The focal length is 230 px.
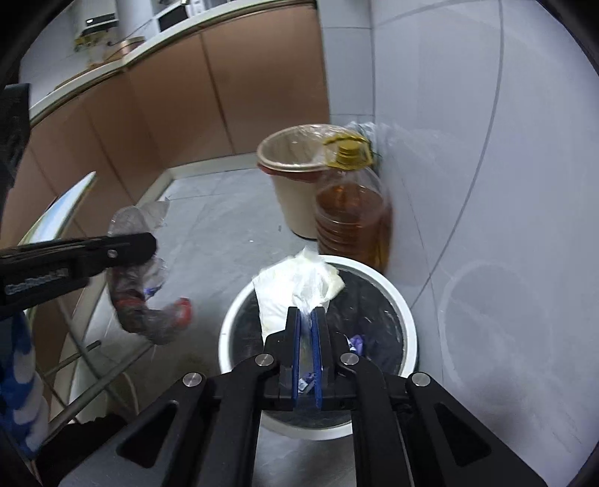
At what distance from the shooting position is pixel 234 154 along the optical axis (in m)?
0.98

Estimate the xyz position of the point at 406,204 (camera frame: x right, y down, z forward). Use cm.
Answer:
(17.6, -8.6, 36.3)

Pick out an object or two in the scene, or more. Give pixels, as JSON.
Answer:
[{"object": "metal rack", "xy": [86, 359]}, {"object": "crushed clear plastic bottle", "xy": [138, 269]}]

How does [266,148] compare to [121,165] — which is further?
[121,165]

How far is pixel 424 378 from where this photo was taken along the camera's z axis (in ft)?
0.21

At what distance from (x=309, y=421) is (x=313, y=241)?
0.54 metres

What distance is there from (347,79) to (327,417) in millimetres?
788

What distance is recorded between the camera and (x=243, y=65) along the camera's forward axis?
0.63 meters

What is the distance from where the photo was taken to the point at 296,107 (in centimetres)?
77.3

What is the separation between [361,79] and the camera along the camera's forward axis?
0.52 metres

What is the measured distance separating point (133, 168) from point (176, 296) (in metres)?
0.70

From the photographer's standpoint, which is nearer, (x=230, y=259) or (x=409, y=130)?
(x=409, y=130)

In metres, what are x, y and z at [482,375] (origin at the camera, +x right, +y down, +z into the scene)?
(0.131, 0.088, 0.113)

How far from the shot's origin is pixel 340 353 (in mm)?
87

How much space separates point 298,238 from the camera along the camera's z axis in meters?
0.72

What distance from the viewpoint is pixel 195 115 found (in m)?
0.81

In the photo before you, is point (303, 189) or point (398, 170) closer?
point (398, 170)

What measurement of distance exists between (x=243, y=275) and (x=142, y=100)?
0.99 meters
